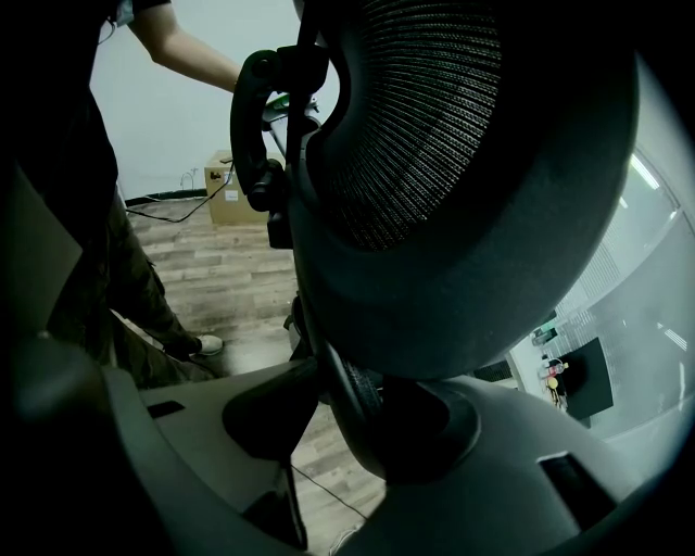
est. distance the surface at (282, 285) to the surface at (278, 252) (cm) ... 31.7
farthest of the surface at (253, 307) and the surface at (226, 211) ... surface at (226, 211)
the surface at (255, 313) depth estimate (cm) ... 97.1
